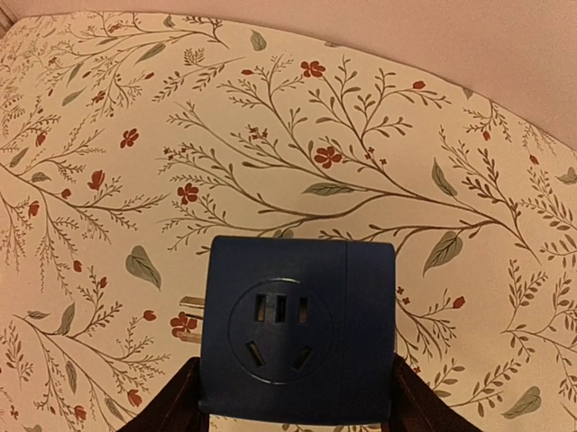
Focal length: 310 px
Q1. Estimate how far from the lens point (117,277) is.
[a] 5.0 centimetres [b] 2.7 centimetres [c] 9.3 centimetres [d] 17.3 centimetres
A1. [d] 17.3 centimetres

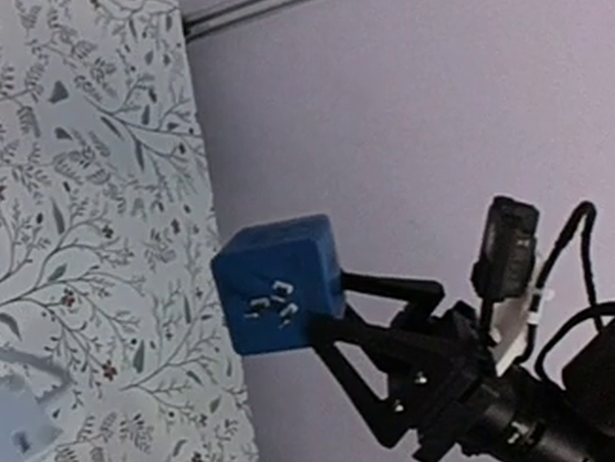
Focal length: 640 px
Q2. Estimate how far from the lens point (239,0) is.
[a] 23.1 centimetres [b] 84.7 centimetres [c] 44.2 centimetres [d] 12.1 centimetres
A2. [b] 84.7 centimetres

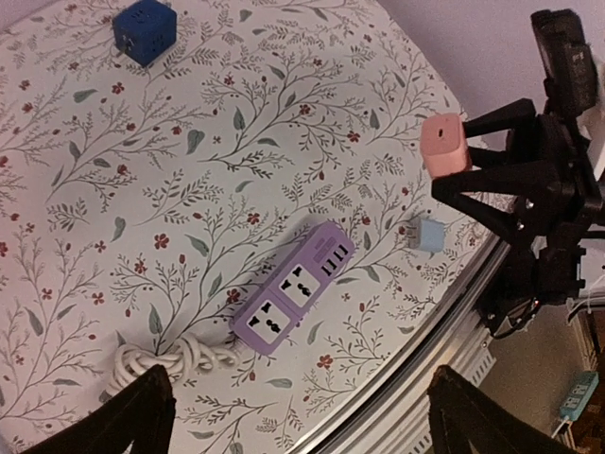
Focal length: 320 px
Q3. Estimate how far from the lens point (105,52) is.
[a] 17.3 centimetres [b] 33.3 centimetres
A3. [b] 33.3 centimetres

